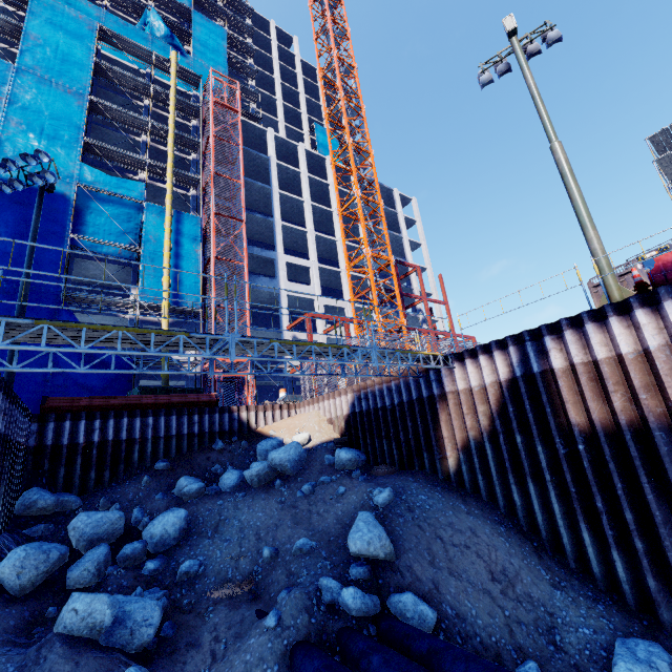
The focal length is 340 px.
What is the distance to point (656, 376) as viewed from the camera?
7426 millimetres

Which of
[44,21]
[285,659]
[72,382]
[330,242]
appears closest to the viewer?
[285,659]

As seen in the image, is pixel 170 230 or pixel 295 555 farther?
pixel 170 230

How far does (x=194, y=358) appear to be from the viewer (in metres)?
25.0

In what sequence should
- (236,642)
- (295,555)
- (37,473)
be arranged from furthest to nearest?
(37,473), (295,555), (236,642)

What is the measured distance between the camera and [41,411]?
13.5m

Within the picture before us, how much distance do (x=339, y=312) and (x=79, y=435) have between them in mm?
27787

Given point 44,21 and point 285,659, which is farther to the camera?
point 44,21

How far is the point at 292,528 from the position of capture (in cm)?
1046

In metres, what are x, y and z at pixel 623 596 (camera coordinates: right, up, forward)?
(6.47, -5.88, 7.57)

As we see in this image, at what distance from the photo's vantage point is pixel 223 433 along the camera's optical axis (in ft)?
56.5

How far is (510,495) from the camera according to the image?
977cm

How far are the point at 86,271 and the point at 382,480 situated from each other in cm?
2559

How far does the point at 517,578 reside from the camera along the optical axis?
8.16 meters

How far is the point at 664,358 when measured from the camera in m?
7.32

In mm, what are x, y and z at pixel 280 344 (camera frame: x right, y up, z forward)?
(-1362, -221, 8305)

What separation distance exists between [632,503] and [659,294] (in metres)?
4.72

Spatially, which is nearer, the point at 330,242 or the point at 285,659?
the point at 285,659

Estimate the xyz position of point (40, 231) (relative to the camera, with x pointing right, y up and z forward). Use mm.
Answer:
(-17979, 6355, 20438)

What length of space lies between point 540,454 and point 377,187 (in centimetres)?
2327

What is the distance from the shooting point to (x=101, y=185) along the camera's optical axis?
2342 centimetres

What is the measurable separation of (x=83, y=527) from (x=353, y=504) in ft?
27.3

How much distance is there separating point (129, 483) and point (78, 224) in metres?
17.9
